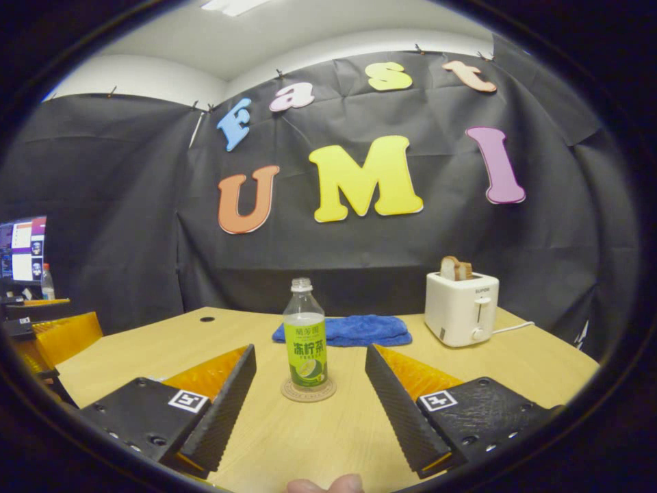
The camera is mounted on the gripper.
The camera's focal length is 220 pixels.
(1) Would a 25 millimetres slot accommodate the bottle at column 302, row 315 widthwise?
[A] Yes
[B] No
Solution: [B]
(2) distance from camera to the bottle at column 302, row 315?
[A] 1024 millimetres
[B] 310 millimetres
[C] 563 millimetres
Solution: [B]
